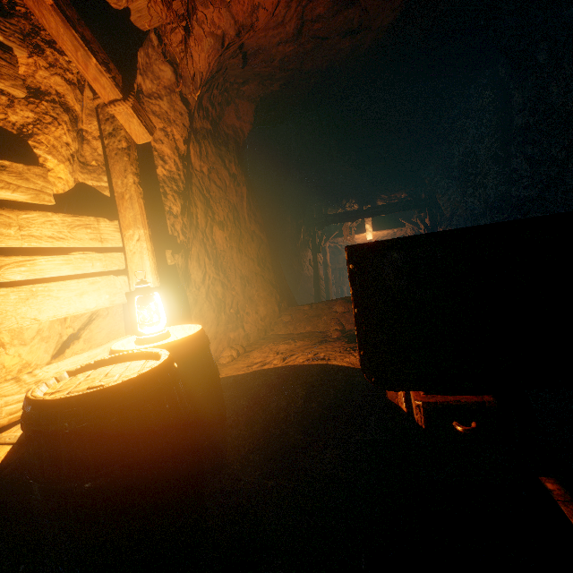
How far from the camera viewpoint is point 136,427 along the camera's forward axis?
3.97 feet

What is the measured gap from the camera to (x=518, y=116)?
4.83 meters

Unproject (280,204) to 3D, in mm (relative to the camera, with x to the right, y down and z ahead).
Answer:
(-170, -2397, 8383)

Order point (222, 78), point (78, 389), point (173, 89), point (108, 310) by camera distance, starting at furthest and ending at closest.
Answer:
point (222, 78) → point (173, 89) → point (108, 310) → point (78, 389)

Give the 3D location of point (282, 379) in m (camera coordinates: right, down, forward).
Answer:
(-0.05, 1.11, 3.43)

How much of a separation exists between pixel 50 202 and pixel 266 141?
21.8 ft

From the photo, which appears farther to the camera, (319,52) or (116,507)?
(319,52)

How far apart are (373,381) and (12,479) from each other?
72.1 inches

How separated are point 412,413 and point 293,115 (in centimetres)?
637

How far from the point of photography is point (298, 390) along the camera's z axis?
3014 mm

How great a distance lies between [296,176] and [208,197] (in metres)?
5.32

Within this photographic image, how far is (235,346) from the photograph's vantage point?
4.91 meters

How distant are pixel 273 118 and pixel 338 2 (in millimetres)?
2632

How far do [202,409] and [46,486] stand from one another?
854 millimetres

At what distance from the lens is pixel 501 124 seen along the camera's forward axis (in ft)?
18.9

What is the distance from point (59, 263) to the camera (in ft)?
6.63

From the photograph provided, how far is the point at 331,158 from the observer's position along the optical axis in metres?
8.29

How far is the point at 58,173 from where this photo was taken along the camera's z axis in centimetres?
215

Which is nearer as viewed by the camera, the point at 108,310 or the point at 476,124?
the point at 108,310

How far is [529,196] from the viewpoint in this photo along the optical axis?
480cm

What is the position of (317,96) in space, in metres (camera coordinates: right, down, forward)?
(0.61, -3.74, 5.63)

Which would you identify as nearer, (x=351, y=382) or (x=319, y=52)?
(x=351, y=382)

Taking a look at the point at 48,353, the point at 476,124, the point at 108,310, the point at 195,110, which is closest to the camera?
the point at 48,353
